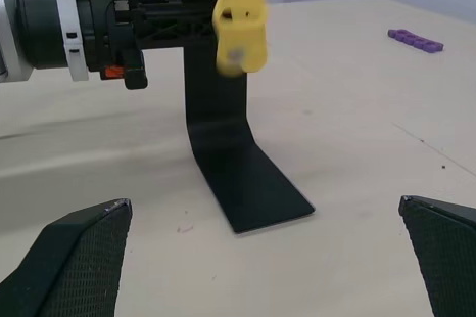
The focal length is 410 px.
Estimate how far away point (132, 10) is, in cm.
22.8
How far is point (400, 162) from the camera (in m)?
0.31
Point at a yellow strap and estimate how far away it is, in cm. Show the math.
Position in the image: (240, 9)
Edge pixels: (218, 0), (265, 0)
Span in pixels = 265 - 218 = 47 px
Real span ~ 2.4 cm
Distance from the camera = focal length * real span / span in pixels = 410 * 2.4 / 47 = 20.9 cm
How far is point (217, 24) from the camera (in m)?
0.21
